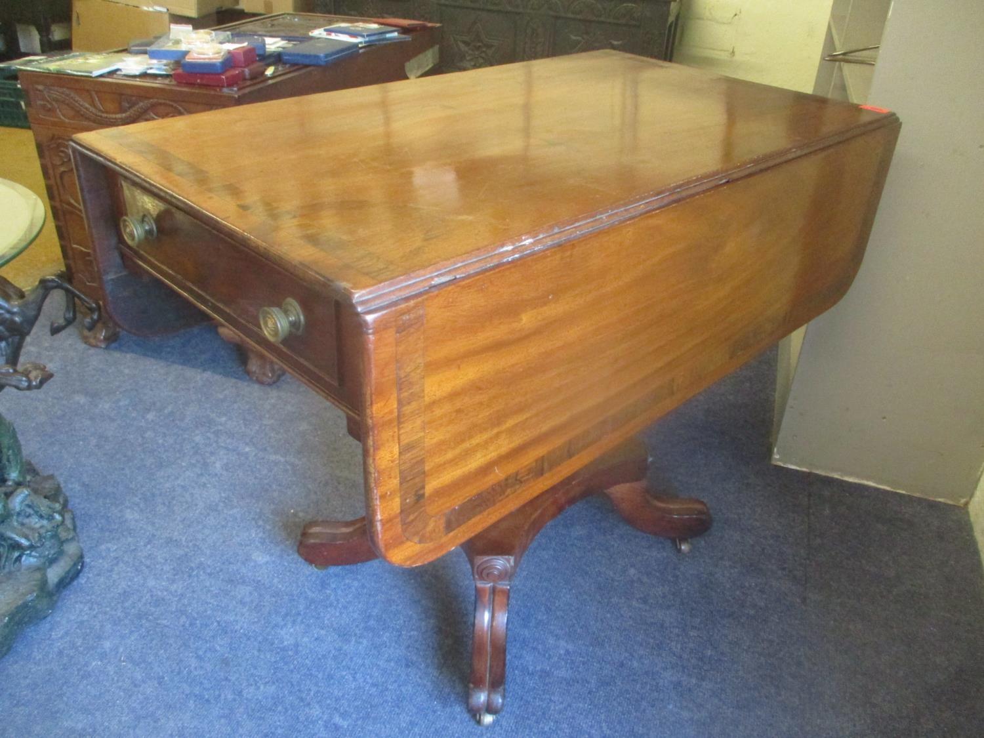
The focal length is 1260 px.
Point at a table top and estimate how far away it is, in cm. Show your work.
Pixel: (466, 163)
Endpoints: (76, 140), (891, 116)
Apparent span = √((891 - 76)² + (140 - 116)²) = 815 px
Physical span ≈ 108.7 cm
Distance = focal length · physical span / apparent span = 1260 · 108.7 / 815 = 168.1 cm
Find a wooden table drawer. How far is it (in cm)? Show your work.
Pixel: (231, 283)
Endpoints: (121, 200), (338, 355)
Apparent span = √((338 - 121)² + (355 - 200)²) = 267 px
Physical span ≈ 33.9 cm
Distance = focal length · physical span / apparent span = 1260 · 33.9 / 267 = 160.0 cm
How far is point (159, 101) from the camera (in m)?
2.467
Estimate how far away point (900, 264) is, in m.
2.178
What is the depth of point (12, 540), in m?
2.076
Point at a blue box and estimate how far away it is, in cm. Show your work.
Pixel: (319, 51)
Endpoints: (281, 56), (358, 46)
Apparent span = √((358 - 281)² + (56 - 46)²) = 78 px
Physical span ≈ 16.6 cm
Distance = focal length · physical span / apparent span = 1260 · 16.6 / 78 = 268.2 cm
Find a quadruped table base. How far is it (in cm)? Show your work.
Pixel: (515, 541)
Endpoints: (321, 568), (698, 500)
Apparent span = √((698 - 321)² + (568 - 500)²) = 383 px
Physical span ≈ 62.5 cm
Distance = focal length · physical span / apparent span = 1260 · 62.5 / 383 = 205.6 cm
